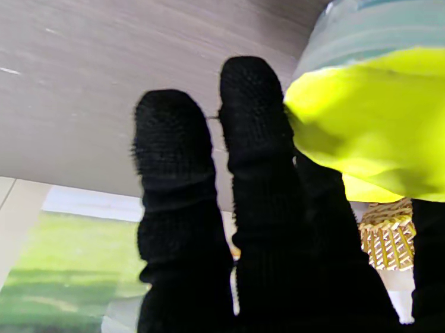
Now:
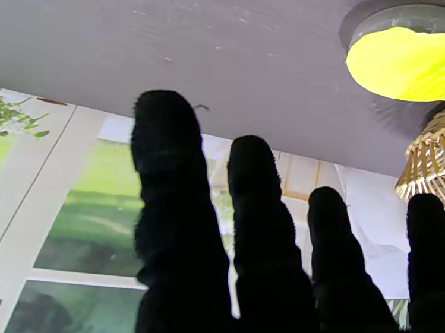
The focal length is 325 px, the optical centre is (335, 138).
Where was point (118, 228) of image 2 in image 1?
[65, 306]
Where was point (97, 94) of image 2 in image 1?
[48, 174]
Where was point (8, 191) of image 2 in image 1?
out of view
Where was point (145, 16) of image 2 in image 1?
[122, 141]
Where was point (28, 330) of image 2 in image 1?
out of view
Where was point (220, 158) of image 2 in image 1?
hidden
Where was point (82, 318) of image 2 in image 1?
out of view
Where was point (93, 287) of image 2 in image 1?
out of view
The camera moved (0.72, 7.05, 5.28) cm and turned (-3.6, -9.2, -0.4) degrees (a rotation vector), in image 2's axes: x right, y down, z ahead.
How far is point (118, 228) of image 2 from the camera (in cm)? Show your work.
Same point in image 1: (65, 306)
Lens distortion: too large to triangulate
Estimated depth ~ 43.4 cm
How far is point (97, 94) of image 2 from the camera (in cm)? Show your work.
Same point in image 1: (48, 174)
Lens distortion: small
Without the rotation = (48, 174) rotated by (3.6, 9.2, 0.4) degrees = (131, 149)
Disparity in y = 149 - 94 = 55 px
Pixels from centre = 149 - 138 = 11 px
Depth = (focal length * move down - pixels from centre * move ahead) / disparity = (325 * 7.05 - 11 * 5.28) / 55 = (2291.25 - 58.08) / 55 = 2233.17 / 55 = 40.6 cm
